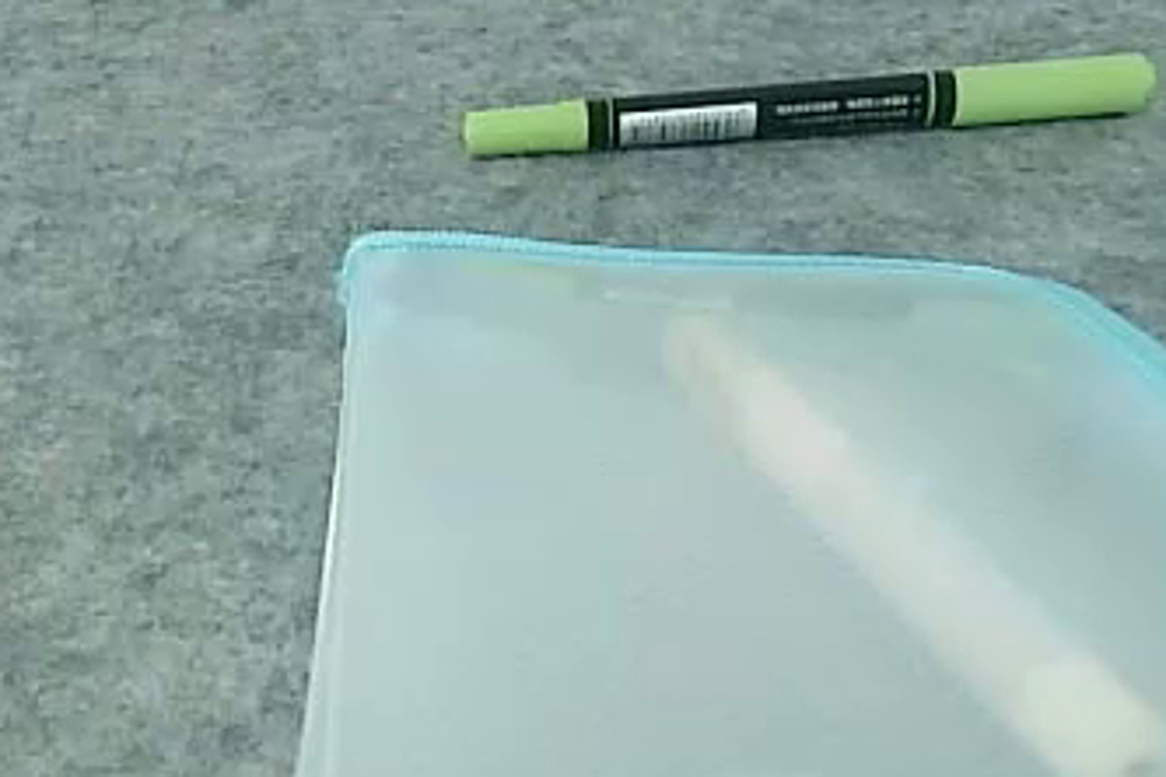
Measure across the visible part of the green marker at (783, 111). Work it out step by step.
Actual size ≈ 14.2 cm
Opposite edges: (462, 136), (1157, 82)
Apparent size = √((1157 - 462)² + (136 - 82)²) = 697 px
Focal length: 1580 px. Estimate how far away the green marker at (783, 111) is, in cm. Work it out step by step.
Distance = focal length × actual size / apparent size = 1580 × 14.2 / 697 = 32.2 cm
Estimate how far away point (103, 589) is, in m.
0.257
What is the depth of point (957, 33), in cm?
35.2
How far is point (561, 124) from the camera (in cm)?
32.4
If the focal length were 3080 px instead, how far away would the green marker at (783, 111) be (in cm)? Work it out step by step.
Distance = focal length × actual size / apparent size = 3080 × 14.2 / 697 = 62.7 cm
